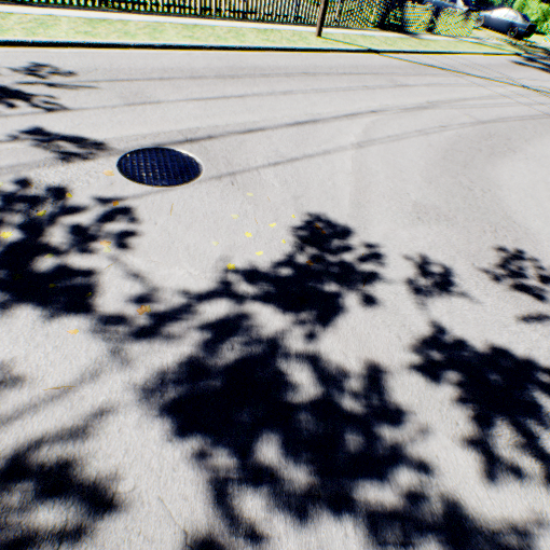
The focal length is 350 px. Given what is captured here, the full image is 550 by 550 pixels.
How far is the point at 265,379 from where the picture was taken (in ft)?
9.58

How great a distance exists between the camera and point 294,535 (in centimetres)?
218

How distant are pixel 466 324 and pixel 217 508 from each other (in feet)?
9.98

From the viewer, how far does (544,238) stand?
5.26m

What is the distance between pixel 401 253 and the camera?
4.43 m

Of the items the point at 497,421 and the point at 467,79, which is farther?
the point at 467,79

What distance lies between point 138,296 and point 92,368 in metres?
0.78

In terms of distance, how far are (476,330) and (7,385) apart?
168 inches

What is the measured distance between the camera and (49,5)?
9725 mm

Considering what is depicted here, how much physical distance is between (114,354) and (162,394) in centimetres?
55

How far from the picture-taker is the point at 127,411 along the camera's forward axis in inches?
102

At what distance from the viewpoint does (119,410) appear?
2.59 meters

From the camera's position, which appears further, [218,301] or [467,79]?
[467,79]

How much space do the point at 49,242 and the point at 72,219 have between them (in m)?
0.41

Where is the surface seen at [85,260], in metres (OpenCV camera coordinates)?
(-1.88, -0.14, 3.58)

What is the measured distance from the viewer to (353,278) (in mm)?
3955

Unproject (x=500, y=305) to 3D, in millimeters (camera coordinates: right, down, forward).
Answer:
(2727, 372, 3994)

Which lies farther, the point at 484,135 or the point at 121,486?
the point at 484,135

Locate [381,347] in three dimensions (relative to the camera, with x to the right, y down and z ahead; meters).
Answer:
(1.05, 0.71, 3.31)

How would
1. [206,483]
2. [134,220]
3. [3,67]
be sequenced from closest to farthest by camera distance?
[206,483], [134,220], [3,67]

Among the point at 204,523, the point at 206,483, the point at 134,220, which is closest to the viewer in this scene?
the point at 204,523

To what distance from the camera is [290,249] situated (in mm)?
4161

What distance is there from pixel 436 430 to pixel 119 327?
9.29 ft
